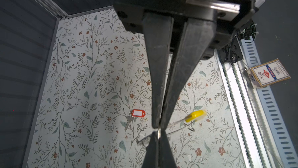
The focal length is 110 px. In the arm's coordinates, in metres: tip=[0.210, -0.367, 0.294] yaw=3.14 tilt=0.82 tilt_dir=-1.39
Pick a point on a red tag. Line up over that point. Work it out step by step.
Red tag: pixel (138, 113)
Where the gripper would land: (174, 122)
Gap right in the picture ≈ -0.119 m
Gap up in the picture ≈ 0.026 m
Picture right, in the arm's axes = (cos(yaw), sin(yaw)) = (cos(3.14), sin(3.14)) = (-1.000, 0.002)
Picture up, in the arm's axes = (-sin(yaw), cos(yaw)) = (-0.002, -1.000)
Move = gap right · picture right + gap up · picture up = -0.119 · (-1.000, 0.002) + 0.026 · (-0.002, -1.000) = (0.119, -0.026) m
Target = tip + move = (0.210, -0.367) + (0.119, -0.026) = (0.329, -0.393) m
Length of the move = √(0.119² + (-0.026)²) = 0.122 m
Lined up to begin with (within 0.02 m)? 0.122 ≥ 0.02, so no
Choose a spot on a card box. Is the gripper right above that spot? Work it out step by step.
Card box: pixel (268, 72)
Where the gripper would land: (174, 122)
Gap right in the picture ≈ 0.288 m
Gap up in the picture ≈ 0.128 m
Picture right, in the arm's axes = (cos(yaw), sin(yaw)) = (cos(3.14), sin(3.14)) = (-1.000, 0.002)
Picture up, in the arm's axes = (-sin(yaw), cos(yaw)) = (-0.002, -1.000)
Move = gap right · picture right + gap up · picture up = 0.288 · (-1.000, 0.002) + 0.128 · (-0.002, -1.000) = (-0.288, -0.127) m
Target = tip + move = (0.210, -0.367) + (-0.288, -0.127) = (-0.078, -0.494) m
Length of the move = √((-0.288)² + (-0.127)²) = 0.315 m
Lined up (within 0.02 m)? 0.315 ≥ 0.02, so no
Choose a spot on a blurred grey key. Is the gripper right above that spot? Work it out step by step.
Blurred grey key: pixel (143, 141)
Where the gripper would land: (174, 122)
Gap right in the picture ≈ -0.099 m
Gap up in the picture ≈ -0.052 m
Picture right, in the arm's axes = (cos(yaw), sin(yaw)) = (cos(3.14), sin(3.14)) = (-1.000, 0.002)
Picture up, in the arm's axes = (-sin(yaw), cos(yaw)) = (-0.002, -1.000)
Move = gap right · picture right + gap up · picture up = -0.099 · (-1.000, 0.002) + (-0.052) · (-0.002, -1.000) = (0.099, 0.052) m
Target = tip + move = (0.210, -0.367) + (0.099, 0.052) = (0.309, -0.315) m
Length of the move = √(0.099² + 0.052²) = 0.112 m
Lined up (within 0.02 m)? 0.112 ≥ 0.02, so no
